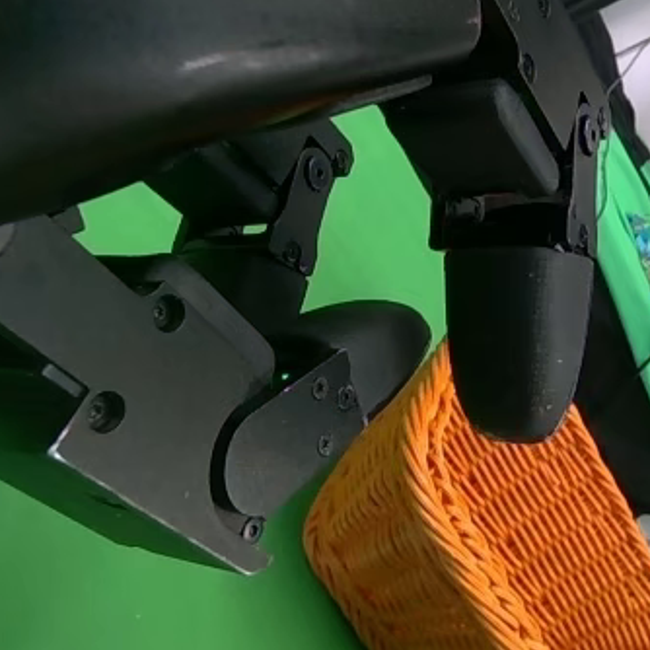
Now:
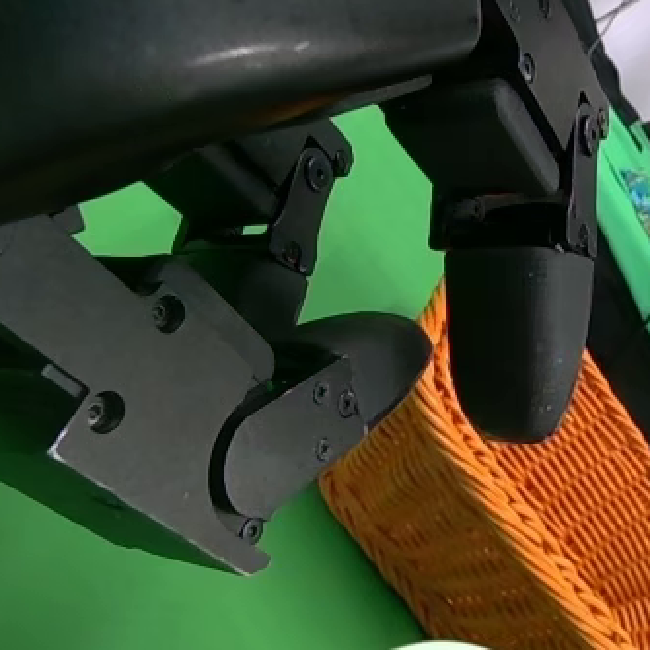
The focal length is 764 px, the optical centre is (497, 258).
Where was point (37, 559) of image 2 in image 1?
[22, 618]
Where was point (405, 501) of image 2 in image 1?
[387, 568]
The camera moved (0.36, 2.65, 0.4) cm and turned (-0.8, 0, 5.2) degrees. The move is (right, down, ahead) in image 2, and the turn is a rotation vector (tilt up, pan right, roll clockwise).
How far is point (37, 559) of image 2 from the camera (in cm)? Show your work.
In image 1: (22, 618)
Lens distortion: too large to triangulate
Depth by eye ≈ 21.0 cm
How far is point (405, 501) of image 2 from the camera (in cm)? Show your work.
In image 1: (387, 568)
Lens distortion: small
With the camera's turn undone = (387, 568) rotated by (0.8, 0, -5.2) degrees = (416, 564)
Disparity in y = 564 - 501 = 63 px
Pixels from centre = 564 - 258 = 306 px
Depth = (focal length × move down - pixels from centre × move ahead) / disparity = (764 × 2.65 - 306 × 0.4) / 63 = (2024.6 - 122.4) / 63 = 1902.2 / 63 = 30.2 cm
